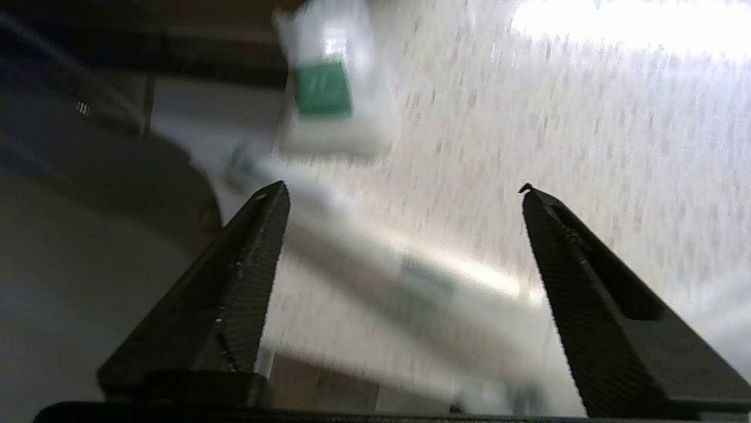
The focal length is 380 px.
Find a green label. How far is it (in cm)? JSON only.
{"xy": [321, 98], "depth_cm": 18.7}
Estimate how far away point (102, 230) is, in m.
0.933
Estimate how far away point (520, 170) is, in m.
0.193
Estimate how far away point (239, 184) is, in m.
0.211
